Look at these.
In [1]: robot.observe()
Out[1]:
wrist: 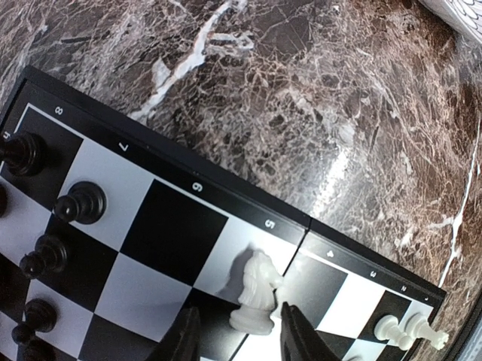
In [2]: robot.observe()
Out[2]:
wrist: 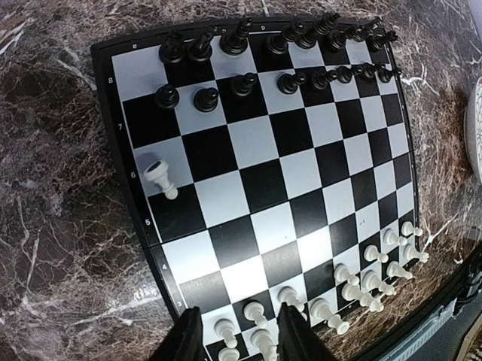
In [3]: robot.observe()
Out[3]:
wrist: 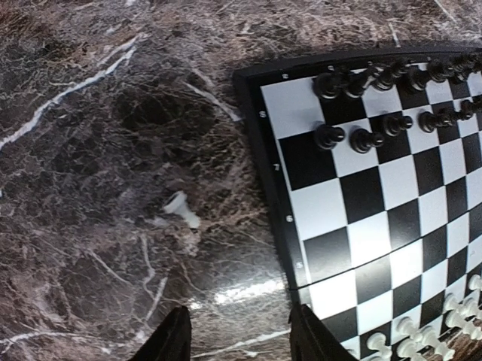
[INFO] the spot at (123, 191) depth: 16.2cm
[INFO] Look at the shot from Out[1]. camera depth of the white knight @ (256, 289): 9.2cm
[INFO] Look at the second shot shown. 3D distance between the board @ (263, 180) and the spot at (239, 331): 12.4cm
